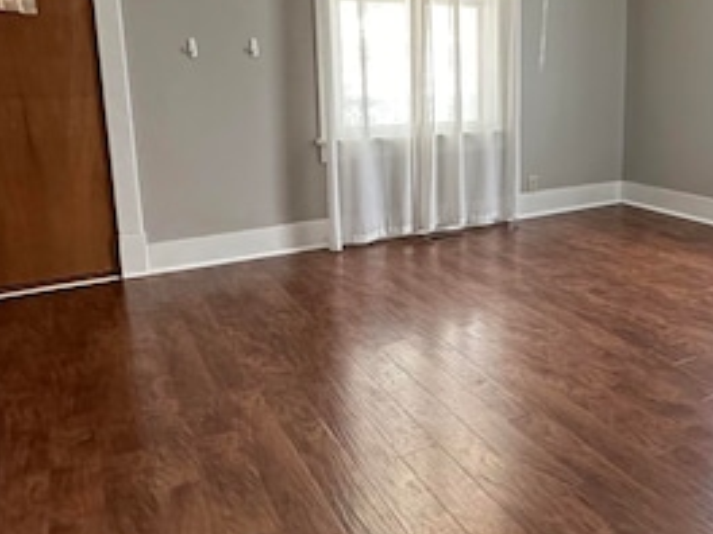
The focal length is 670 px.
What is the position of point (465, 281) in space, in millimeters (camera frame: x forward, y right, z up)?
(3857, 655, -75)

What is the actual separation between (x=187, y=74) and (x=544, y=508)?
3.24 m

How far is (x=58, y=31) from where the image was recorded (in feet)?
12.8

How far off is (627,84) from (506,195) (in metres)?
1.52

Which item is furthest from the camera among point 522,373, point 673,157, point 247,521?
point 673,157

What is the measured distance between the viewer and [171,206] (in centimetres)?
435

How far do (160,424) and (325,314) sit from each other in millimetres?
1064

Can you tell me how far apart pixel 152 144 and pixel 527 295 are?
232cm

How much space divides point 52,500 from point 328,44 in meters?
2.91

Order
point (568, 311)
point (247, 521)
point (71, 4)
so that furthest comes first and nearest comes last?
point (71, 4)
point (568, 311)
point (247, 521)

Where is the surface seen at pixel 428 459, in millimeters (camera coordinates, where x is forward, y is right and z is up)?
(2240, 256, -600)

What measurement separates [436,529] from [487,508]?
16 centimetres

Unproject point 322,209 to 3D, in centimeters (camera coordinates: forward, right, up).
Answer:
(465, -17, 41)

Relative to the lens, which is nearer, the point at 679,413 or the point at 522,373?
the point at 679,413

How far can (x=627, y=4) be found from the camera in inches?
199

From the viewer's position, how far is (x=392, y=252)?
4.53m

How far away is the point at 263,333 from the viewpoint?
338cm

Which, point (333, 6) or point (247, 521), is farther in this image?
point (333, 6)

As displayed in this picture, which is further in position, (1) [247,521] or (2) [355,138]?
(2) [355,138]

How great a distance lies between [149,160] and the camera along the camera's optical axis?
4245 mm

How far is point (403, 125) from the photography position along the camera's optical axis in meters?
4.60

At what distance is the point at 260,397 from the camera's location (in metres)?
2.78

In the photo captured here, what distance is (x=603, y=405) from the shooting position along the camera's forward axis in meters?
2.41
